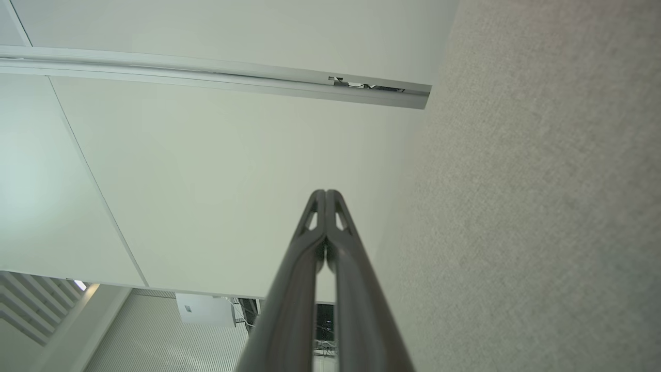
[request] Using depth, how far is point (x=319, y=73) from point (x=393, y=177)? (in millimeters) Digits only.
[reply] 383
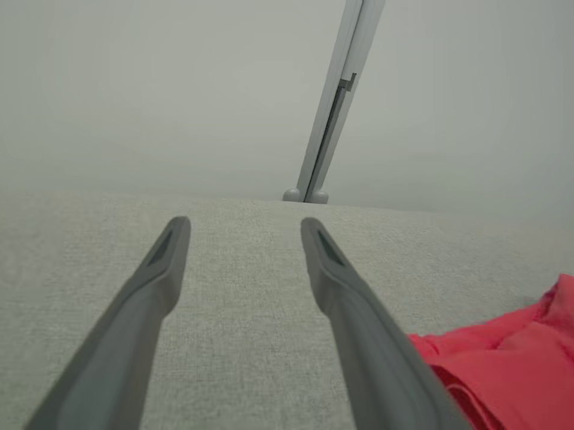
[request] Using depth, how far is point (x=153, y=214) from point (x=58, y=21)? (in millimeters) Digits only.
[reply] 416
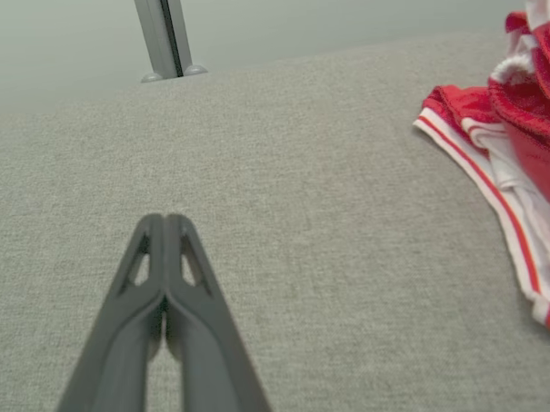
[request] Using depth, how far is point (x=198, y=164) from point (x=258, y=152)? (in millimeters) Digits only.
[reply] 39
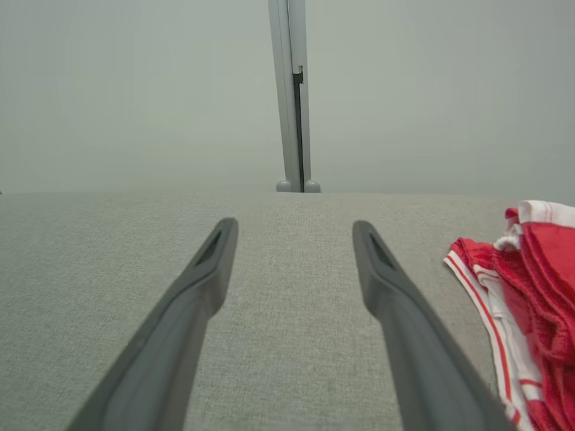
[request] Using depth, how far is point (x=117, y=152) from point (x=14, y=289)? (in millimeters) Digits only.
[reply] 585
